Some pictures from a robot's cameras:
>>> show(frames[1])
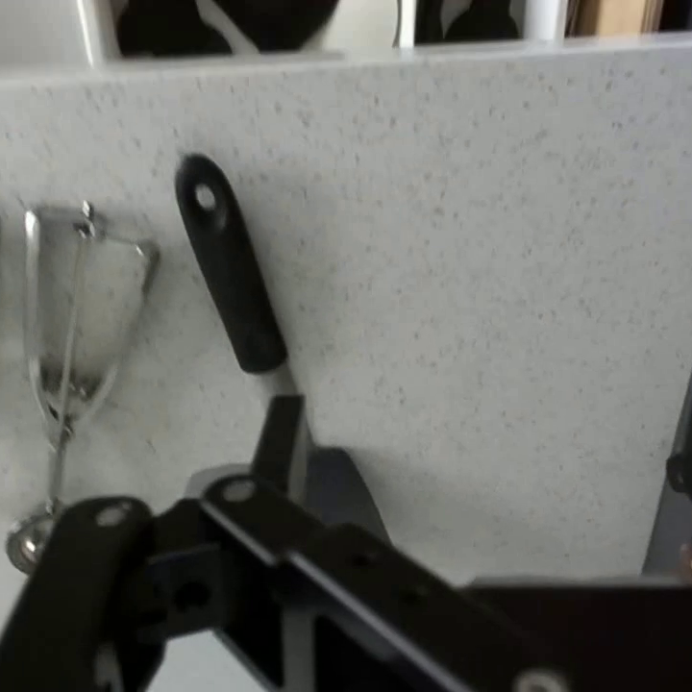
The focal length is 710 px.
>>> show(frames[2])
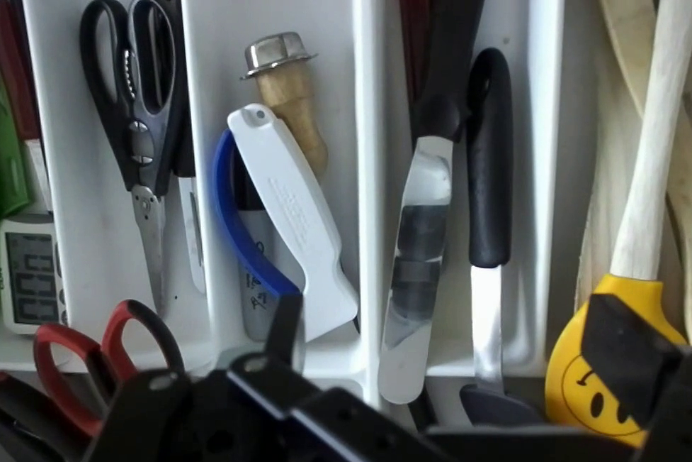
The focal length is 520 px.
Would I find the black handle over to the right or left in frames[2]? right
